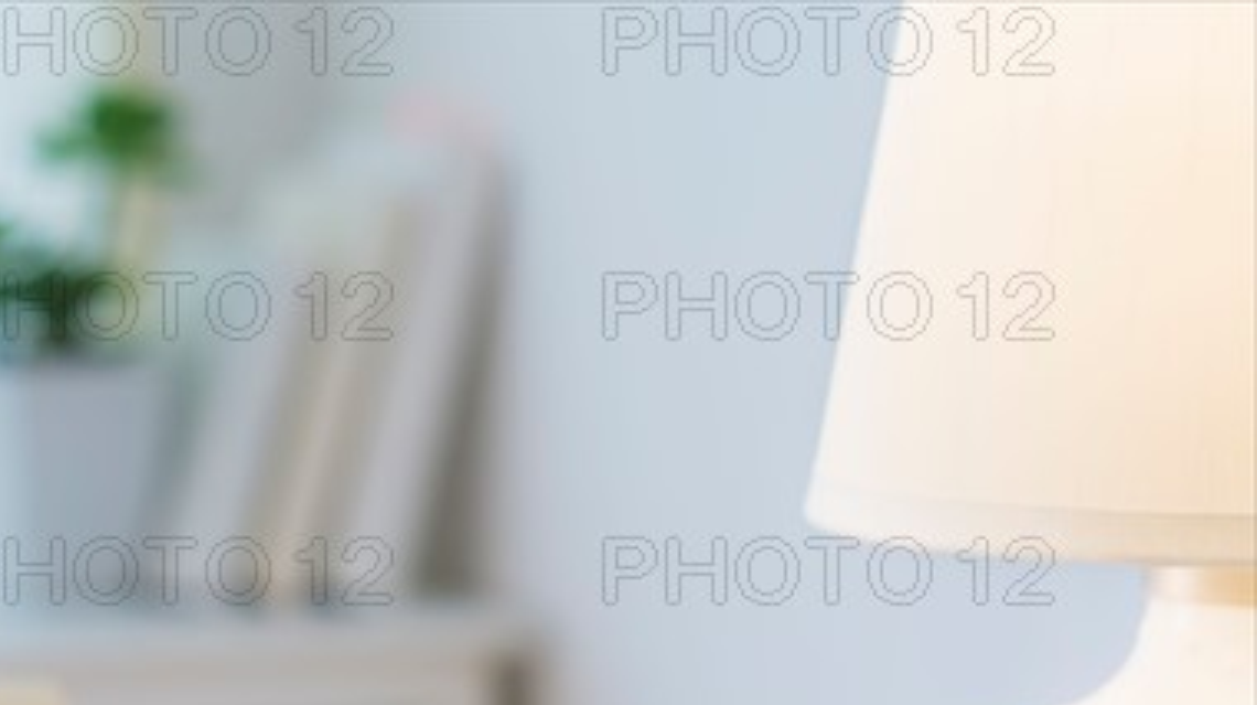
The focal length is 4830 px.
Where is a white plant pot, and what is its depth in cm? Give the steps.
Location: (61, 461)
Edges: (38, 600), (77, 362)
Apparent size = sqrt((77 - 38)^2 + (600 - 362)^2) = 241 px
True size ≈ 12.6 cm
Distance from the camera = focal length * true size / apparent size = 4830 * 12.6 / 241 = 252.5 cm
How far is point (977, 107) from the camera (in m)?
1.32
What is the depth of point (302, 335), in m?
2.50
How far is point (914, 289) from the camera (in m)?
1.34
